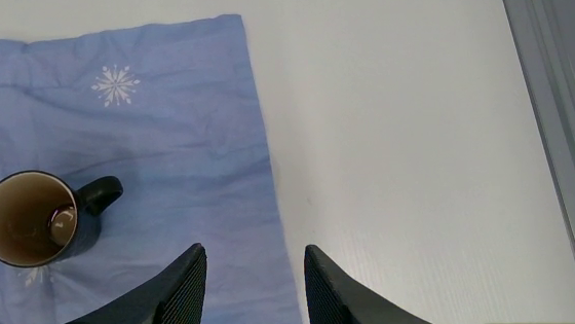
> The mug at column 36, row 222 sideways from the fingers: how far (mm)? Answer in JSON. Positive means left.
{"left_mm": 180}
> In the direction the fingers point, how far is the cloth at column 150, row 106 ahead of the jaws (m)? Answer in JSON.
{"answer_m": 0.226}
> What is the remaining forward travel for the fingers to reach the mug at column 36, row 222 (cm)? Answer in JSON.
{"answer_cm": 11.6}
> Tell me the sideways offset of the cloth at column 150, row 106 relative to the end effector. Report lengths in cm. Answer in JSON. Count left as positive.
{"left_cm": 10.0}
